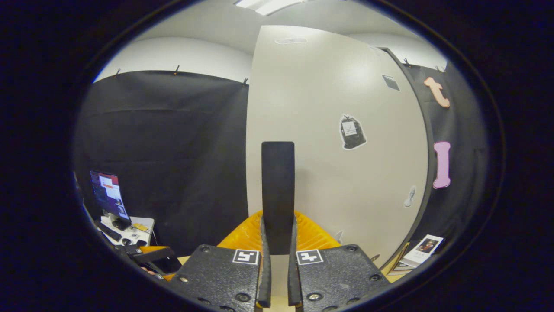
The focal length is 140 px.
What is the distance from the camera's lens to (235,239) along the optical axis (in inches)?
3.21

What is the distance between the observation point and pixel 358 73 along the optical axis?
162 mm

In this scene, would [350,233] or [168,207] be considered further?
[168,207]

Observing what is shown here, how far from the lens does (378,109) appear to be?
153mm

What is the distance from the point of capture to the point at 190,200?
0.452 metres

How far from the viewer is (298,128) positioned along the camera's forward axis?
0.645 feet

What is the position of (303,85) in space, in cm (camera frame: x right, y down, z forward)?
(4.2, -13.7, 19.4)

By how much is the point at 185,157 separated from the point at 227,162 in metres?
0.174

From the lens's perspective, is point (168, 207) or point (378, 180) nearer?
point (378, 180)

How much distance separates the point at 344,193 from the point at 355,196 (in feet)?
0.060

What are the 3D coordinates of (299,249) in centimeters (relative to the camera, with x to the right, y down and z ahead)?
(1.4, 6.6, 7.1)

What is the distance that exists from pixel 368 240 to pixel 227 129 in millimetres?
577

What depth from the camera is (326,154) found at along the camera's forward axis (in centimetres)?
18.6

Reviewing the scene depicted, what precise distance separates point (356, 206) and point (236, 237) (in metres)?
0.165

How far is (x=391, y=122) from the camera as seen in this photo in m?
0.145

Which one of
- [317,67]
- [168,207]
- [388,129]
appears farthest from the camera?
[168,207]

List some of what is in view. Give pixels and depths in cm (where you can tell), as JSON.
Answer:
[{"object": "monitor", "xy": [108, 195]}, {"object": "door", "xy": [337, 130], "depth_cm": 18.2}, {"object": "handle", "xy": [277, 181], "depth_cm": 12.4}]

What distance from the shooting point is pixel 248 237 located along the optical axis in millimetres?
87
